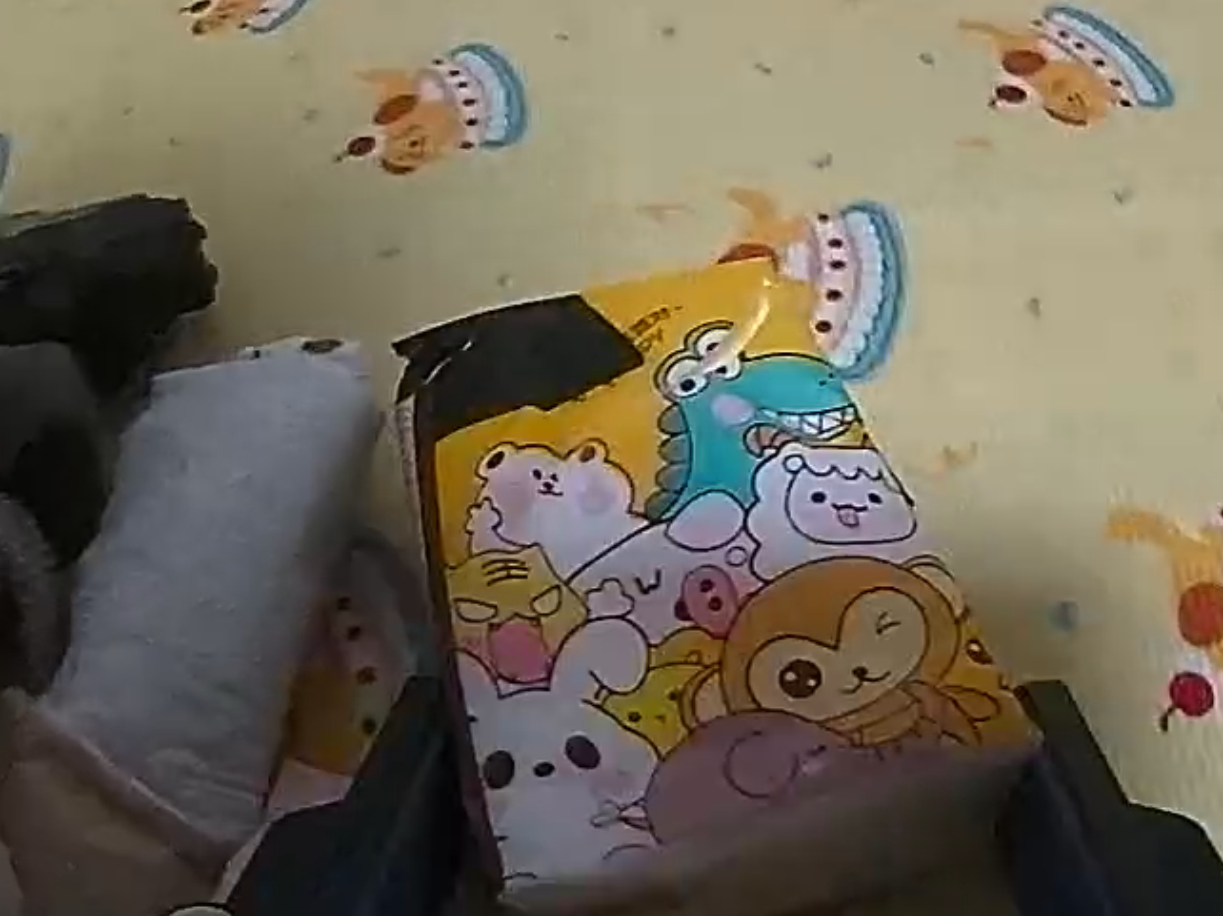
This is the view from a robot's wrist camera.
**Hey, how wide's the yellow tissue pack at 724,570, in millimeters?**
around 47 millimeters

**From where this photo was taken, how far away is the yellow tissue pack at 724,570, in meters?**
around 0.111 meters

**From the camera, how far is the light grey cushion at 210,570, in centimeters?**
around 12.7 centimeters

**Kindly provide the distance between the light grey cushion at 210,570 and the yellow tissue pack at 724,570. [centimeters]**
around 6.3 centimeters

